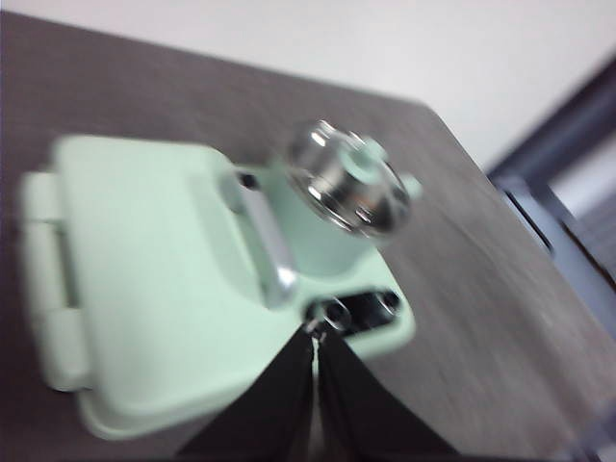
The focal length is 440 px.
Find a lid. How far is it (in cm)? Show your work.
Location: (339, 168)
Opposite edges: (300, 130), (398, 228)
Span in the image = √((398 - 300)² + (228 - 130)²) = 139 px
Actual span ≈ 15.1 cm
Depth = focal length · actual span / span in the image = 440 · 15.1 / 139 = 47.8 cm
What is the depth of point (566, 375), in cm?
70.2
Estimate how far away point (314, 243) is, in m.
0.429
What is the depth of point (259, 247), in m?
0.380
